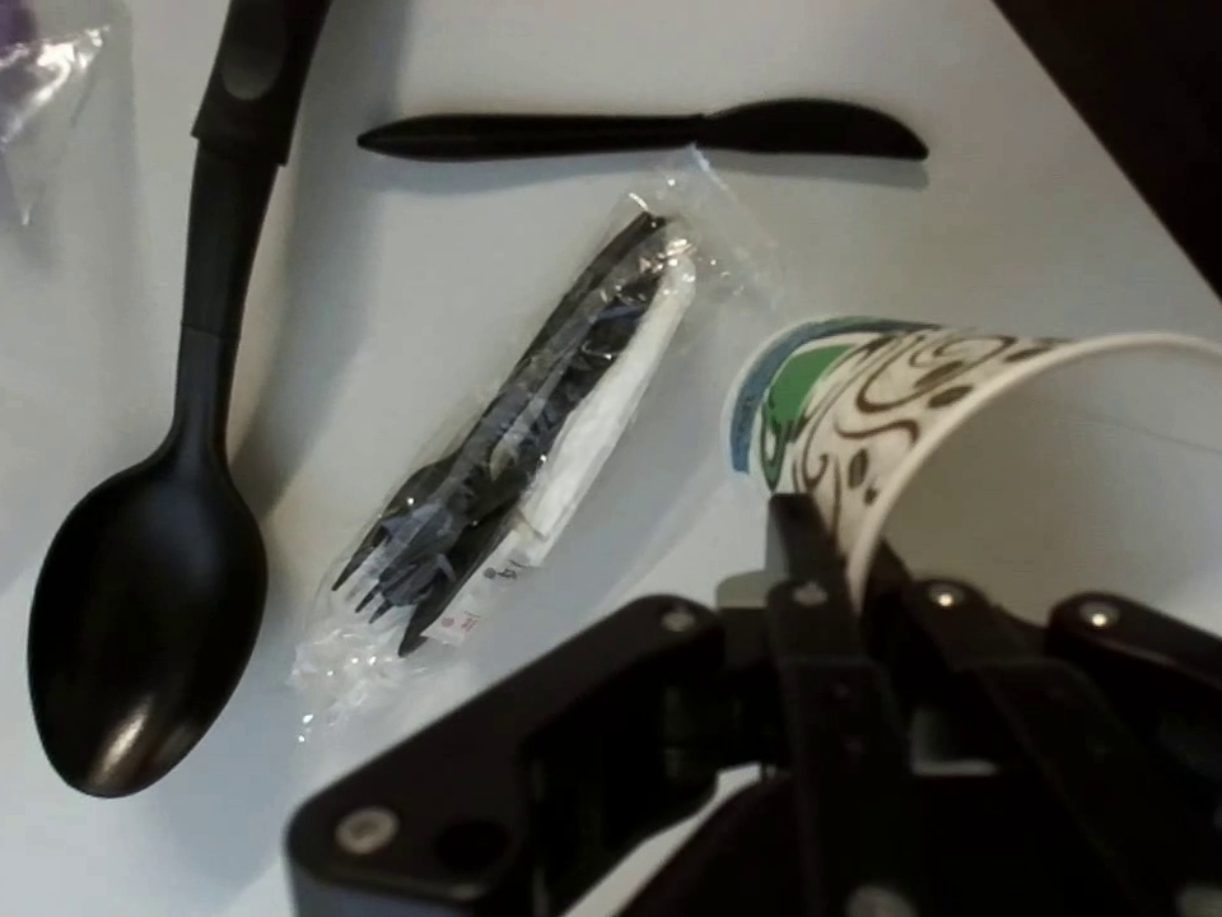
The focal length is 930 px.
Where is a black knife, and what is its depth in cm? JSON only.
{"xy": [649, 133], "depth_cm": 26.4}
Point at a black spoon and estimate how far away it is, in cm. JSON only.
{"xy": [147, 625], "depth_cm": 27.3}
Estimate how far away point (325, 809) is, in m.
0.09
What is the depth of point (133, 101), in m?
0.26
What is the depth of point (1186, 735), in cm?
10.8
